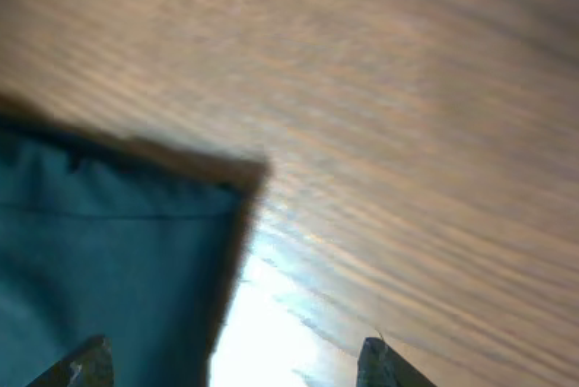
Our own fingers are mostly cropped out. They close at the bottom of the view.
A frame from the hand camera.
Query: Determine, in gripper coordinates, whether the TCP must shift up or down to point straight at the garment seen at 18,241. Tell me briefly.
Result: Go down.
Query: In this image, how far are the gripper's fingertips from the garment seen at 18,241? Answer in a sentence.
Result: The distance separating the garment seen at 18,241 from the fingertips is 19.3 cm.
